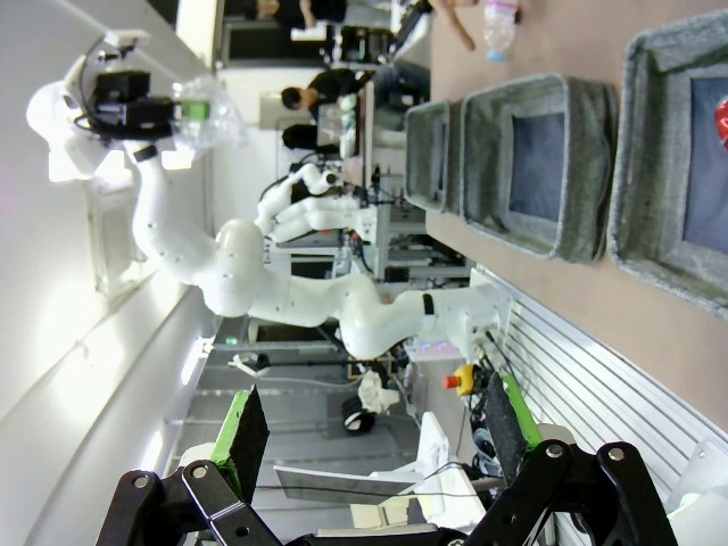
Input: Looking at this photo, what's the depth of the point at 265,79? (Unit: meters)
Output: 5.537 meters.
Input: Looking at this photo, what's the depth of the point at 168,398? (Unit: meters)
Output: 3.532 meters.
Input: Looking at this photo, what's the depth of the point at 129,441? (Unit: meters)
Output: 2.544 meters.
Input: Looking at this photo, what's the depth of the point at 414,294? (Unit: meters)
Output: 1.008 meters.
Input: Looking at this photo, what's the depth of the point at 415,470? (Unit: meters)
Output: 1.165 meters.
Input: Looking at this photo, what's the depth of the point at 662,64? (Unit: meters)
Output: 0.279 meters.
